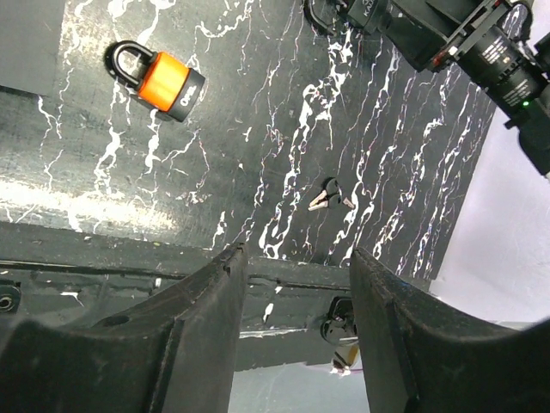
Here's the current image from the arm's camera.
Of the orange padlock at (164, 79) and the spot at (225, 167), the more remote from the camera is the spot at (225, 167).
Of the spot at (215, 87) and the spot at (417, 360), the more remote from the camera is the spot at (215, 87).
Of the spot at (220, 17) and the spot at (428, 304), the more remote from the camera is the spot at (220, 17).
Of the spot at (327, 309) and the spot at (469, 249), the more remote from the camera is the spot at (469, 249).
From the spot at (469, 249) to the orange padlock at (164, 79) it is 0.735 meters.
